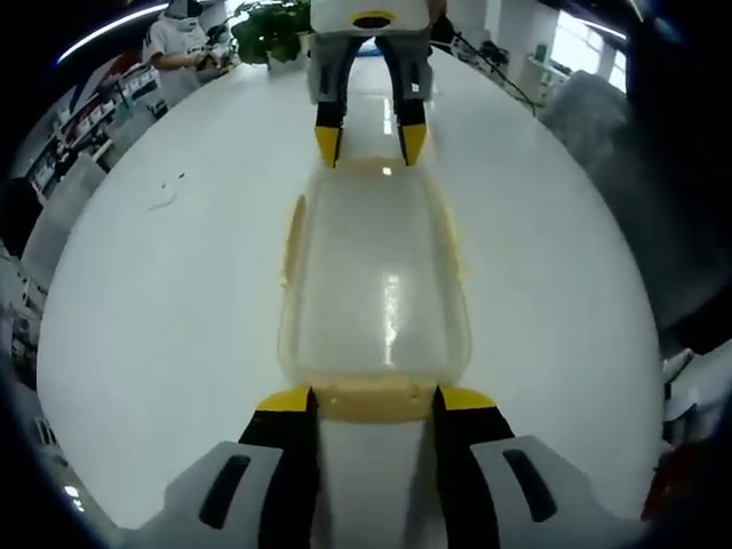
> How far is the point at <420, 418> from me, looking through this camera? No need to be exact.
11 cm
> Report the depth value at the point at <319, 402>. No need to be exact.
11 cm
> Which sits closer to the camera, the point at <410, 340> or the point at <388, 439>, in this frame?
the point at <388, 439>
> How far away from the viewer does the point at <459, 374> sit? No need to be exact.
13 cm
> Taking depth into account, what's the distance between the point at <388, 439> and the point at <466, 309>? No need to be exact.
9 cm
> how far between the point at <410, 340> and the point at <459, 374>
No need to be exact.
4 cm
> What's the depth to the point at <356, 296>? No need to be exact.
15 cm
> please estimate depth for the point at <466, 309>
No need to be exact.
15 cm
